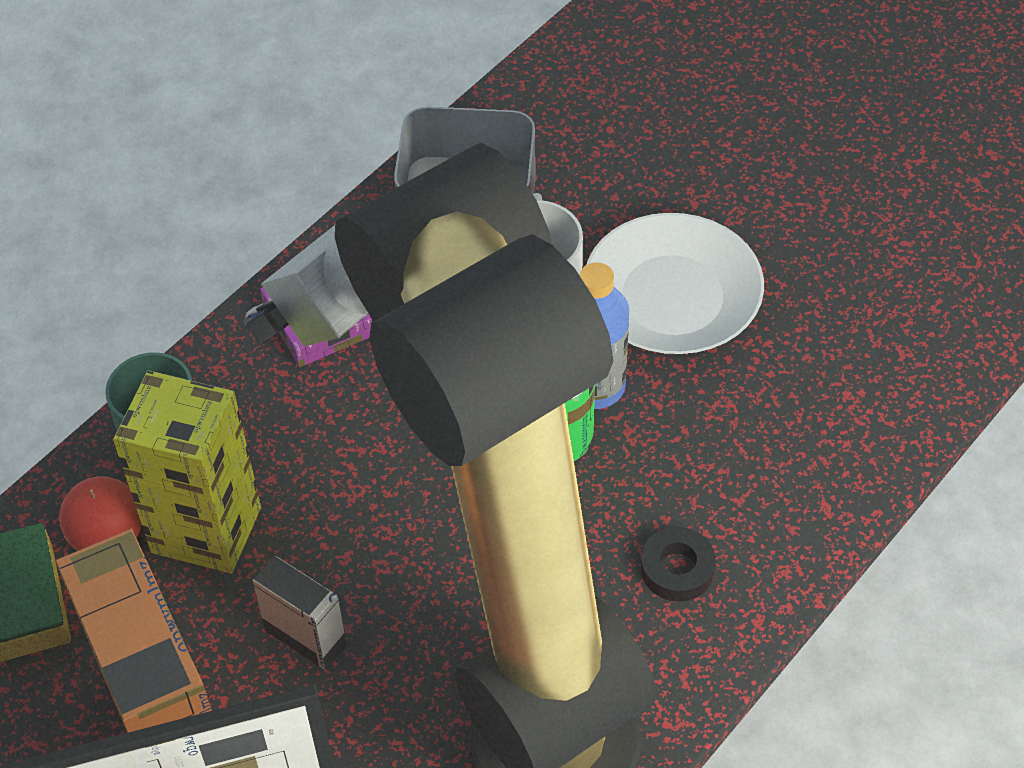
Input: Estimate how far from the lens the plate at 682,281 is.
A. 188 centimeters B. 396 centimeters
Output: A
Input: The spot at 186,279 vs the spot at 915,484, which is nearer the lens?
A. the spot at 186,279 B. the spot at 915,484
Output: B
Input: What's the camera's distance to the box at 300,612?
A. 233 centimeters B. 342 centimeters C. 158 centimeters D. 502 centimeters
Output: C
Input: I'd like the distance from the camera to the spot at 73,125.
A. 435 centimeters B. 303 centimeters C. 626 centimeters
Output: B
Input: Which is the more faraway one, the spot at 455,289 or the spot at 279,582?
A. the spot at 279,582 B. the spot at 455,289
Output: A
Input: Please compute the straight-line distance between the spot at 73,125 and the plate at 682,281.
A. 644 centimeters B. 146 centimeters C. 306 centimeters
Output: B
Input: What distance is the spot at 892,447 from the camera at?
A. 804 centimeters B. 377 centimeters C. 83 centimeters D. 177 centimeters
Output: D
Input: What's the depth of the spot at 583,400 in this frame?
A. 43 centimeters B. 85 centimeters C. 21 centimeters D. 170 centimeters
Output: D
